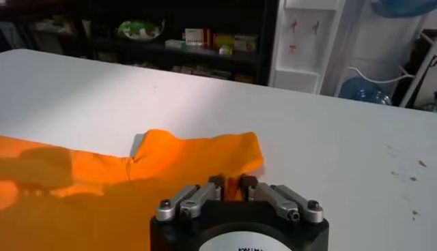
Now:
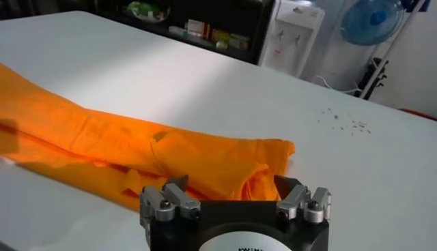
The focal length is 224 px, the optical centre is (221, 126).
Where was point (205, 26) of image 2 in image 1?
[204, 33]
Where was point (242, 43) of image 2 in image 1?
[249, 44]
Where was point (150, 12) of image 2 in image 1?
[142, 30]
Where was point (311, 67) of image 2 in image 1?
[337, 58]
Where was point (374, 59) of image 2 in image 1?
[424, 32]
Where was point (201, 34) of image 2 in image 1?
[201, 42]
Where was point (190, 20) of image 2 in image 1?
[187, 30]
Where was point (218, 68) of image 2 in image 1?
[192, 106]
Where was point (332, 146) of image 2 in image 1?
out of view
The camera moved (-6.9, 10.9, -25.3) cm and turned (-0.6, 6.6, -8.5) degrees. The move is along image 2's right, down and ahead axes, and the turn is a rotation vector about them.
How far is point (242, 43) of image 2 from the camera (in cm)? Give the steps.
In image 1: (249, 44)
Lens distortion: small
Without the rotation = (249, 44) rotated by (0.6, -6.6, 8.5) degrees = (235, 45)
Parallax in x = 235 - 242 = -7 px, too small to triangulate
Estimated depth ≈ 178.5 cm
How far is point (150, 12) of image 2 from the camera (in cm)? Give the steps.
In image 1: (142, 30)
Lens distortion: small
Without the rotation = (142, 30) rotated by (0.6, -6.6, 8.5) degrees = (128, 10)
Parallax in x = 128 - 150 = -22 px
Pixels from centre = 128 - 221 = -93 px
Depth = (focal length × move right - pixels from centre × move ahead) / parallax = (224 × (-6.9) - (-93) × (-25.3)) / (-22) = (-1545.6 - 2352.9) / (-22) = -3898.5 / (-22) = 177.2 cm
